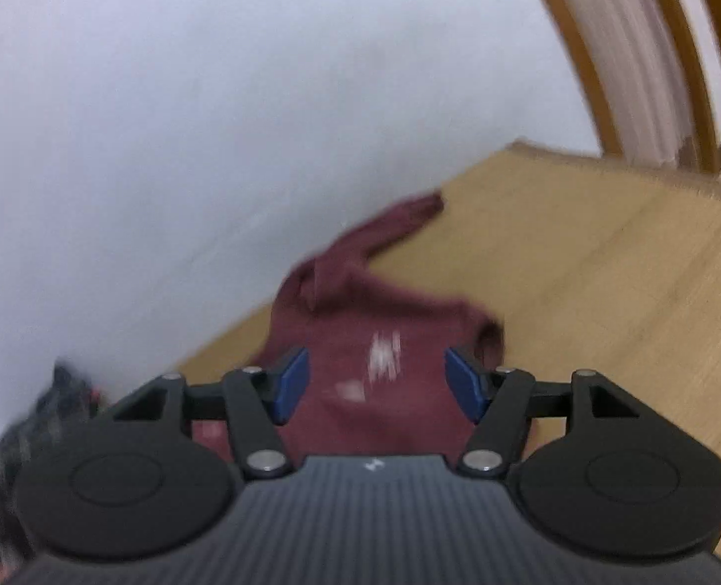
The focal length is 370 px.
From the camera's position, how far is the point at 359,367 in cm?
40.3

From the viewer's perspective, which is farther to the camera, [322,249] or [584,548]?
[322,249]

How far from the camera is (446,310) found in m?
0.385

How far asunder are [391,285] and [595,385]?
1.153ft

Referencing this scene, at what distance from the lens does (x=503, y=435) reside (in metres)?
0.067

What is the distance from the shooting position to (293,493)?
5.5 centimetres

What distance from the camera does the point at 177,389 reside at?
0.085 meters

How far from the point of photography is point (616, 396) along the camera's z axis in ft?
0.248

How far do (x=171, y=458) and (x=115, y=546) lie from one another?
2.3 cm

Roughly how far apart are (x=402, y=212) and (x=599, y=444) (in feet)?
1.930

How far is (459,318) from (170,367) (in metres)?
0.602

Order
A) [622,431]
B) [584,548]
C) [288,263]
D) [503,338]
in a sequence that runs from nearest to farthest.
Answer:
1. [584,548]
2. [622,431]
3. [503,338]
4. [288,263]

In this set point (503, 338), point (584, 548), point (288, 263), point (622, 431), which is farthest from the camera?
point (288, 263)

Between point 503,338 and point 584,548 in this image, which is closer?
point 584,548

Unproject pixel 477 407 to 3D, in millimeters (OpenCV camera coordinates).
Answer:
(31, 31, 92)

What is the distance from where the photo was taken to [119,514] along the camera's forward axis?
43 mm

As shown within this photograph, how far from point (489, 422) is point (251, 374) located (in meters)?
0.064

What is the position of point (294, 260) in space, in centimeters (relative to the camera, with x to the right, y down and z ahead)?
(-12.0, -5.9, 66.4)

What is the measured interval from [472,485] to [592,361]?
0.880 feet

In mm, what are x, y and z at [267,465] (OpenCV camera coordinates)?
(-18, 32, 61)

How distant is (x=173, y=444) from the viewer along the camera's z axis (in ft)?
0.206

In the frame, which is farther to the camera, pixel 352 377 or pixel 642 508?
pixel 352 377

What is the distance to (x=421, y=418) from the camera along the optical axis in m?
0.311
